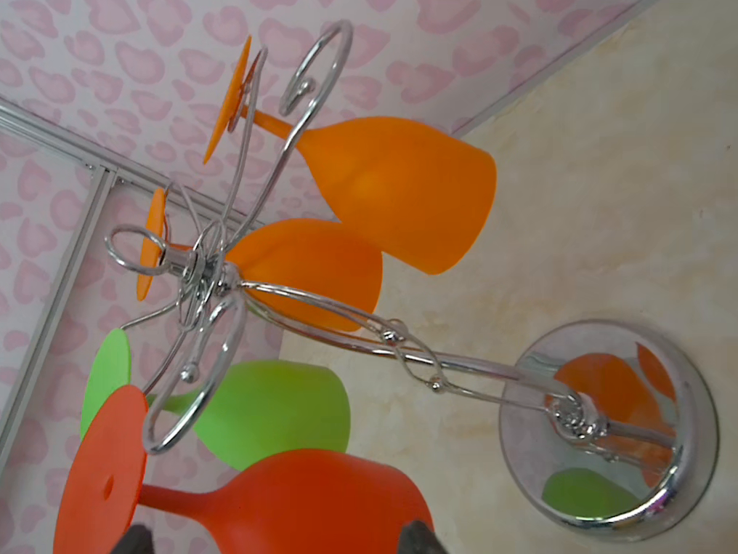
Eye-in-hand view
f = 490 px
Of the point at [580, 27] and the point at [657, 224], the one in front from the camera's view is the point at [657, 224].
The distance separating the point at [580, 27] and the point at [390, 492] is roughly 52 centimeters.
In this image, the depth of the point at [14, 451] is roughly 64 centimeters.
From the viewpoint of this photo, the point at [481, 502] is 46 centimeters away.
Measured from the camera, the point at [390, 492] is 24 centimeters away.
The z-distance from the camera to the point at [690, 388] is 36 centimeters.
